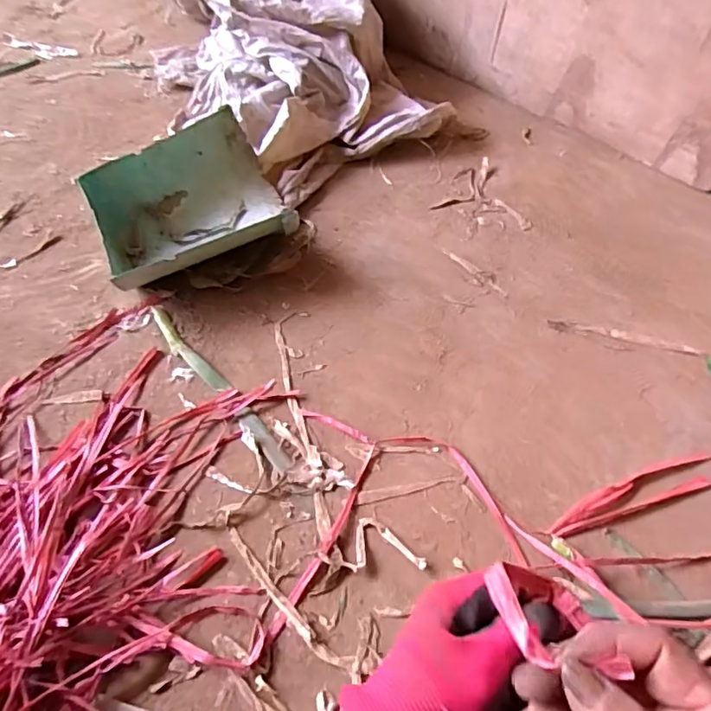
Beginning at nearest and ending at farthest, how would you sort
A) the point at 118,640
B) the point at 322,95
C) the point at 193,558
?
the point at 118,640
the point at 193,558
the point at 322,95

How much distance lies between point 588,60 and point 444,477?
98.5cm

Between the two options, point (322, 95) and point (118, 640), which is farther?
point (322, 95)

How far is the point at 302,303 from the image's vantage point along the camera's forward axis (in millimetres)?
1021

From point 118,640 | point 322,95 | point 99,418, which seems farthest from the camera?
point 322,95

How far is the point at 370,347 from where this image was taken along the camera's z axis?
95.6cm

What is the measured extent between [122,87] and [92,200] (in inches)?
22.75

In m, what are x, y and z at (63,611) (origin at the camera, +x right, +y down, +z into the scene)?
(-0.368, 0.323, 0.691)

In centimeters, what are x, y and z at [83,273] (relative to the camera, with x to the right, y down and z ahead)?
(-54.3, -16.3, 109.3)

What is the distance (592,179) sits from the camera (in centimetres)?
118.9

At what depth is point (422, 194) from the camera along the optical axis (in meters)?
1.187

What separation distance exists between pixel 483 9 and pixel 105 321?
1118 mm

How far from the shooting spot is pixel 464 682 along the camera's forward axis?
256 mm

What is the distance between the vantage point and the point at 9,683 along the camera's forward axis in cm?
65.4

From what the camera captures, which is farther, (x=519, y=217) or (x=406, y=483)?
(x=519, y=217)

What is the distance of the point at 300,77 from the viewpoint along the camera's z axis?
1.213 m

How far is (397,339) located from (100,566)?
0.566 m

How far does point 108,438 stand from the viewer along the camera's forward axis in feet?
2.844

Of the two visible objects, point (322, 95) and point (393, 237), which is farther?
point (322, 95)

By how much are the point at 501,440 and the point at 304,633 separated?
1.293 feet

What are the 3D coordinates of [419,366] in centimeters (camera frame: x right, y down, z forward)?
(10.8, 1.8, 92.9)

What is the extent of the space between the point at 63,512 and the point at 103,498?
53mm

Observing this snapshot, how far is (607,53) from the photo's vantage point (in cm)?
115.9
